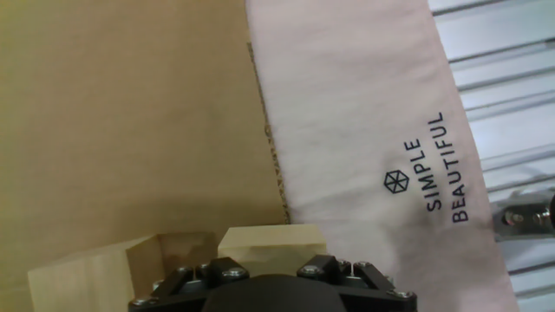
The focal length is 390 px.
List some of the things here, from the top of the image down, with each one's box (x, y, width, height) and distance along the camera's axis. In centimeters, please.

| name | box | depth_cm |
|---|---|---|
| white cloth | [247, 0, 271, 312] | 29.5 |
| cardboard sheet | [0, 0, 284, 312] | 29.3 |

